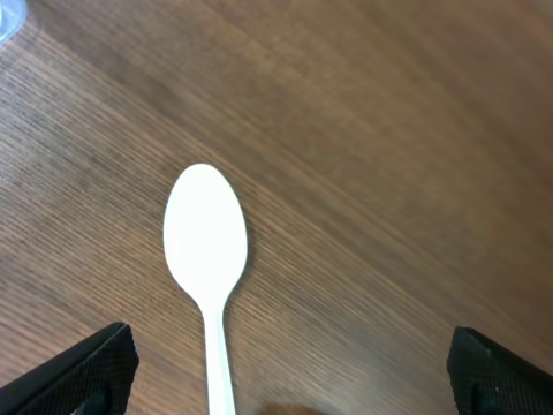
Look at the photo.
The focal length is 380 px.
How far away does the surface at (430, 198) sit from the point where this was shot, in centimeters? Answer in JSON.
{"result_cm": 22.0}
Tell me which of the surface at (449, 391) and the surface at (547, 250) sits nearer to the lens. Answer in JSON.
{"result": "surface at (449, 391)"}
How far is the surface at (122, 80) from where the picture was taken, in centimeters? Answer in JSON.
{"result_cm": 18.7}
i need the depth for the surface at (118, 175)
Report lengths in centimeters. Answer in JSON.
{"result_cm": 17.9}
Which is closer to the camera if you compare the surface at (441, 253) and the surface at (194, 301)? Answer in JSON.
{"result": "surface at (194, 301)"}
